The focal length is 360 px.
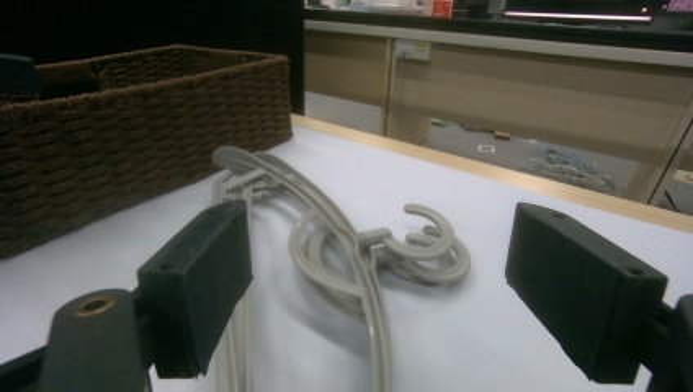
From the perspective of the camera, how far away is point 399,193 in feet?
1.342

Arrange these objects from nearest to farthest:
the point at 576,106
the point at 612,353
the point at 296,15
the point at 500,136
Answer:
the point at 612,353 < the point at 296,15 < the point at 576,106 < the point at 500,136

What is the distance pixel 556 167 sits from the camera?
1.887m

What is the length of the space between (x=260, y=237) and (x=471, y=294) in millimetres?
190

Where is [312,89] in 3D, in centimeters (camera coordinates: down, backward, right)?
(-62.6, -204.3, -18.3)

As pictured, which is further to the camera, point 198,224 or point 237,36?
point 237,36

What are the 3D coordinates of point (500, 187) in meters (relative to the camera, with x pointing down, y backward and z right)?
(-0.013, -0.425, 0.187)

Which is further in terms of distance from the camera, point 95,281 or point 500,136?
point 500,136

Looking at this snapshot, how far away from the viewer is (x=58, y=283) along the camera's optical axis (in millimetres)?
276

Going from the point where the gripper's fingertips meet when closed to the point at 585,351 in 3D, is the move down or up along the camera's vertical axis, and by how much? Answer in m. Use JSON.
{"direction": "down", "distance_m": 0.024}

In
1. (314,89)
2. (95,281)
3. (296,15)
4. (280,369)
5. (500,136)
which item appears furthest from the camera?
(500,136)

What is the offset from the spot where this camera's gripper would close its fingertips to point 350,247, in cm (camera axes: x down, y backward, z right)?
(3.4, -18.7, -0.4)

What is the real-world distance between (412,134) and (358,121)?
470 mm

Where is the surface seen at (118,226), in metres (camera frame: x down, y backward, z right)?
(0.028, -0.343, -0.220)

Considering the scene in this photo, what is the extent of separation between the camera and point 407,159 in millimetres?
490

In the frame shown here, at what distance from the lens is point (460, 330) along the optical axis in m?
0.244

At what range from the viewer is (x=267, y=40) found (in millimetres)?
1066

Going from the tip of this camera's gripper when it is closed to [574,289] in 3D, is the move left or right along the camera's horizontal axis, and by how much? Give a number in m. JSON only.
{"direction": "right", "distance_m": 0.041}

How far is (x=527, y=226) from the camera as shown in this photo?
9.2 centimetres

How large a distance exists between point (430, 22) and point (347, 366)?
1546mm

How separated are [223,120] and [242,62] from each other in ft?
0.533

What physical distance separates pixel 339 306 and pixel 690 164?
1487 millimetres

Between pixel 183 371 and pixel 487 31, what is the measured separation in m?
1.574

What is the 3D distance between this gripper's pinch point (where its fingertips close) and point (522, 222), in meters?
0.042

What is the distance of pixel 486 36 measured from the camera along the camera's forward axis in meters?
1.359

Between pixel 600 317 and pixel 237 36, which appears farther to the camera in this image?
pixel 237 36

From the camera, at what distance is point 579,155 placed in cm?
200.5
